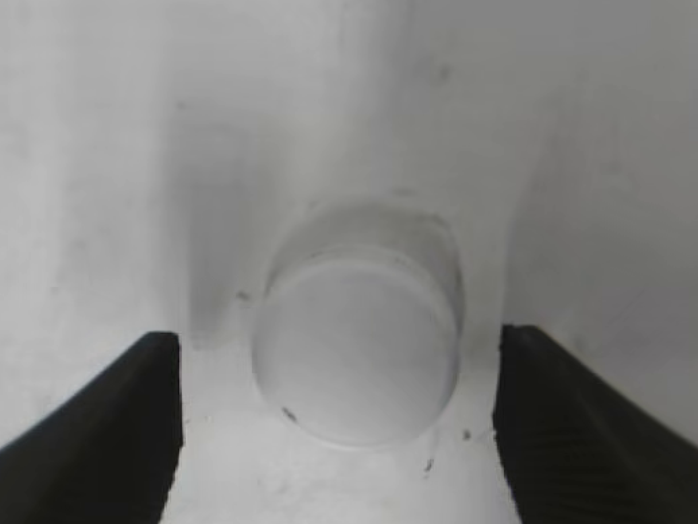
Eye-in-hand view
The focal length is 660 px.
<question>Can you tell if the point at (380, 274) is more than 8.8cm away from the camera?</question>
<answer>yes</answer>
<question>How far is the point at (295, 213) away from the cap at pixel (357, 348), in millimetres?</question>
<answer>28mm</answer>
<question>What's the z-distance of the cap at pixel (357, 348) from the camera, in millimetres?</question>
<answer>122mm</answer>
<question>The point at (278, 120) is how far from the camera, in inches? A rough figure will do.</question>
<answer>5in</answer>
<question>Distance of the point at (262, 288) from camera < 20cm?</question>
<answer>yes</answer>
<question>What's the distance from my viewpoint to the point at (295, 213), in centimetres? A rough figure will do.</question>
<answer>13cm</answer>
